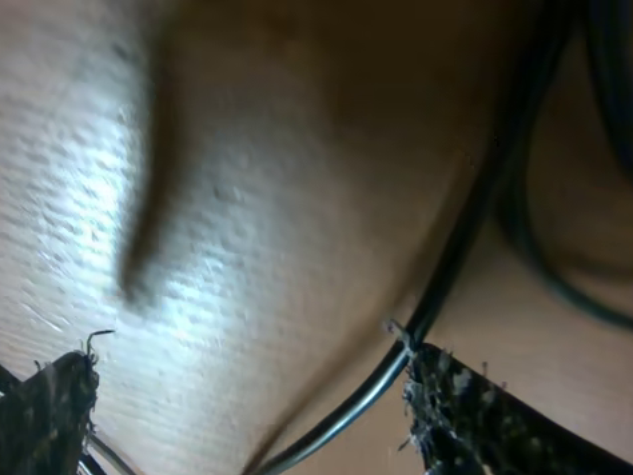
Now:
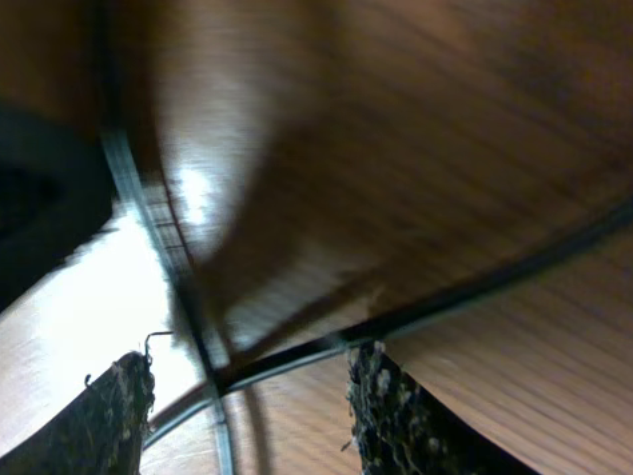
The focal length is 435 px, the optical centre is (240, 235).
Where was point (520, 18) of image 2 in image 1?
out of view
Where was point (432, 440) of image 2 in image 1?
on the gripper
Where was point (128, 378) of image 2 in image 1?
on the gripper
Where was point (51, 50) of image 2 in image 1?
out of view
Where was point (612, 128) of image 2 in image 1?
out of view
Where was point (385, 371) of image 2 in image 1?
on the gripper
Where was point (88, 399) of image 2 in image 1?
on the gripper
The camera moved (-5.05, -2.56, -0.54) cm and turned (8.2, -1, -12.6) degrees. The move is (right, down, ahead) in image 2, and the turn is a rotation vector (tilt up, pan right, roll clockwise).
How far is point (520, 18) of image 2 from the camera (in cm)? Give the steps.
Match in image 1: out of view, so can't triangulate
Estimated depth ~ 7.2 cm
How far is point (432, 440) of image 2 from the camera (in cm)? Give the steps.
Match in image 1: it moves with the camera, so can't triangulate
Estimated depth ~ 6.3 cm
